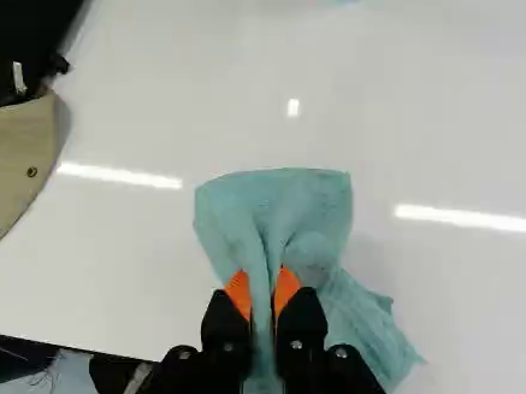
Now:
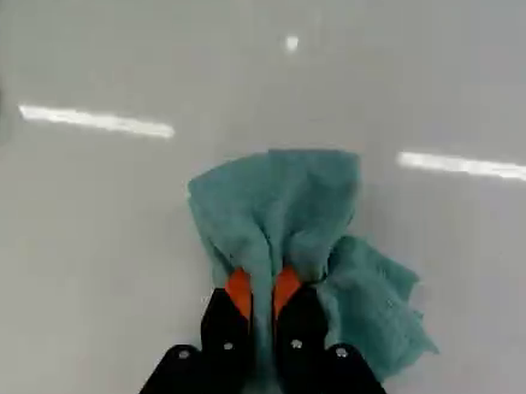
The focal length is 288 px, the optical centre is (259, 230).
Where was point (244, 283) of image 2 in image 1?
moved
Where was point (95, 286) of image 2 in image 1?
[135, 246]
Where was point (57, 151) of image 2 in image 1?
[113, 152]
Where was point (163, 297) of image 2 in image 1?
[187, 254]
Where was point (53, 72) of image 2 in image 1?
[114, 100]
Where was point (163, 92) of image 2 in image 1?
[194, 113]
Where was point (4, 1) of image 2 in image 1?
[80, 54]
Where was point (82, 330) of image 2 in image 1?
[121, 280]
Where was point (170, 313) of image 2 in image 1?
[192, 266]
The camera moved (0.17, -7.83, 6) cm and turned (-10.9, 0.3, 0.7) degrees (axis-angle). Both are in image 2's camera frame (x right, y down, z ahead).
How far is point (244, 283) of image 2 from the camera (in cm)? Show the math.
Same point in image 1: it moved, so can't triangulate
Estimated depth ≈ 13.6 cm
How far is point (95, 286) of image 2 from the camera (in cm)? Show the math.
Same point in image 1: (135, 246)
Lens distortion: small
Corrected for the turn = (135, 246) rotated by (10.9, -0.3, -0.7) degrees = (132, 192)
Shift in y = 192 − 286 = -94 px
Pixels from centre = 192 − 230 = -38 px
Depth = (focal length × move down − pixels from centre × move ahead) ÷ shift = (288 × (-7.83) − (-38) × 6) ÷ (-94) = (-2255.04 − (-228)) ÷ (-94) = -2027.04 ÷ (-94) = 21.6 cm
